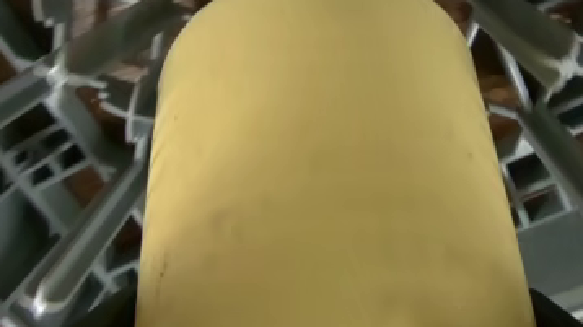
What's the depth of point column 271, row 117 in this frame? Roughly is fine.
0.08 m
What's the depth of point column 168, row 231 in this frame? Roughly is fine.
0.08 m
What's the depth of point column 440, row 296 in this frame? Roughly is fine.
0.07 m
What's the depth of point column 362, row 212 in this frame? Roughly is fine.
0.07 m
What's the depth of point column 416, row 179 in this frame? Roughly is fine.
0.08 m
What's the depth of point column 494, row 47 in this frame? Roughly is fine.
0.20 m
